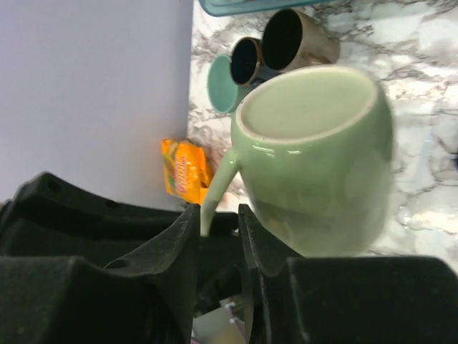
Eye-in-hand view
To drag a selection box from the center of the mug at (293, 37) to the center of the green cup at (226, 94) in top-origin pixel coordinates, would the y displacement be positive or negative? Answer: positive
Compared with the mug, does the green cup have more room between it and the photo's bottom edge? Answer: no
